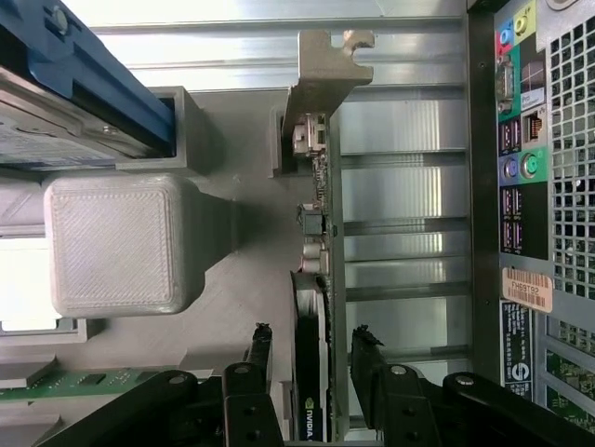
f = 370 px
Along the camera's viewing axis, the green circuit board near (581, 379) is 6.9 inches out.
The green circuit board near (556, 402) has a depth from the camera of 7.7 inches.
